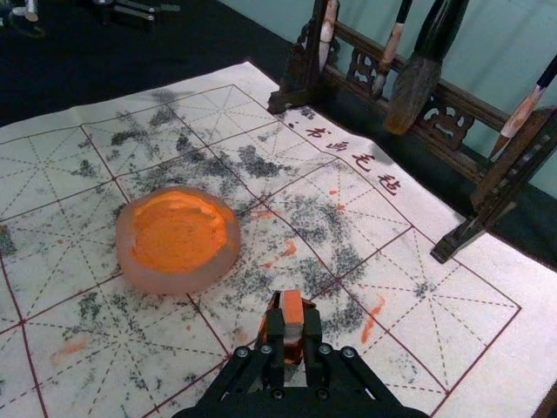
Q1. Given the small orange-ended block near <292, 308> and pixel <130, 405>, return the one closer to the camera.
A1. The small orange-ended block near <292, 308>

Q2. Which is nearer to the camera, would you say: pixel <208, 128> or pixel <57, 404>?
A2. Pixel <57, 404>

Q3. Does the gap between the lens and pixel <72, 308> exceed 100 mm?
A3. Yes

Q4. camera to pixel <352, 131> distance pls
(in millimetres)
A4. 394 mm

